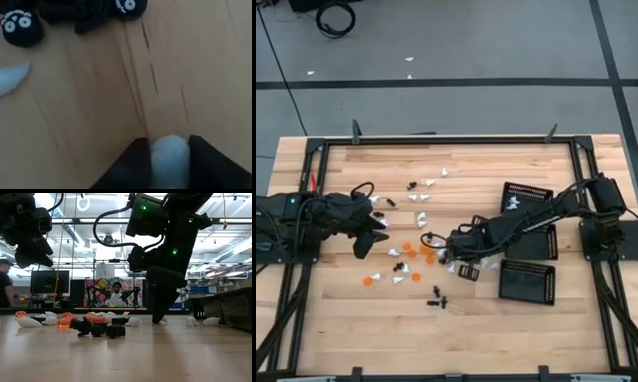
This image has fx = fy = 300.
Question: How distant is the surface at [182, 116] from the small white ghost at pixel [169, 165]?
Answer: 1.7cm

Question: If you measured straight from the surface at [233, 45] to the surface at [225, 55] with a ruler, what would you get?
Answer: 0.4cm

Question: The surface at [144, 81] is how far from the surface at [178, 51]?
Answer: 1.5cm

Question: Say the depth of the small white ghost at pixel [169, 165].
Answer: 9.3cm

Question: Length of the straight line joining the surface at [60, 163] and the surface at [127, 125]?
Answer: 2.5cm

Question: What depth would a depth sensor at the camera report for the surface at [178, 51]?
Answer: 10.0cm

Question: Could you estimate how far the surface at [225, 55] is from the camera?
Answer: 10.0cm

